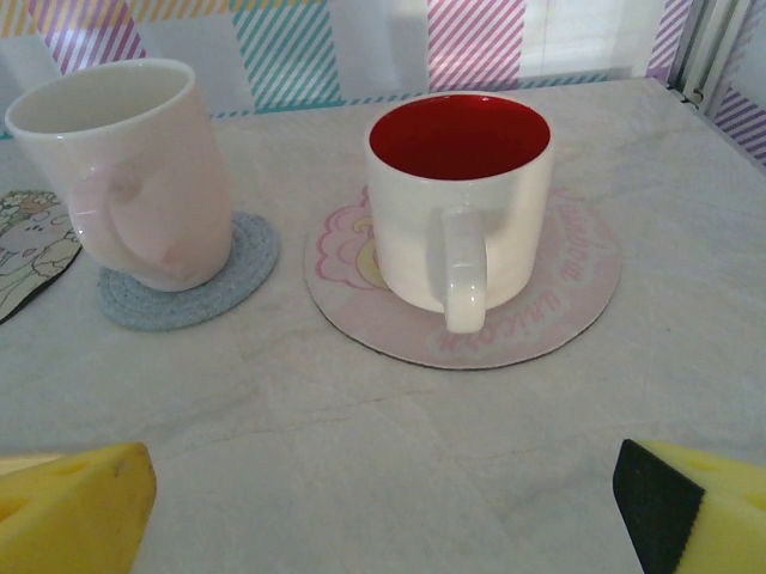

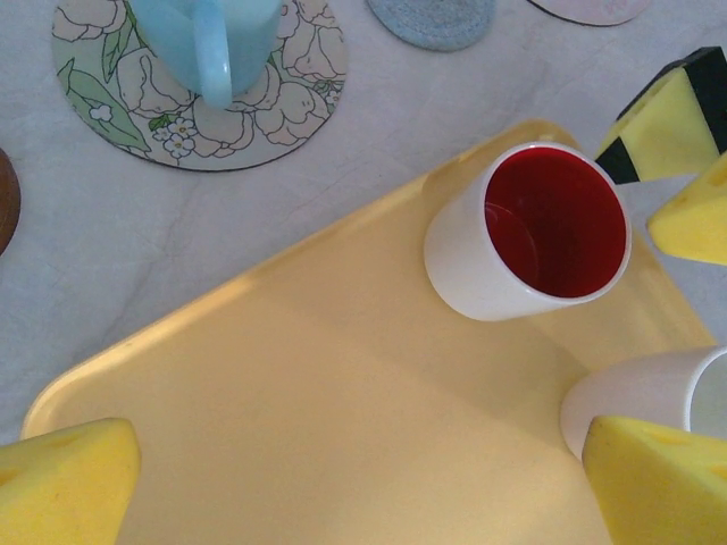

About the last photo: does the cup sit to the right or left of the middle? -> right
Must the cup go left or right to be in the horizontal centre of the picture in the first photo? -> right
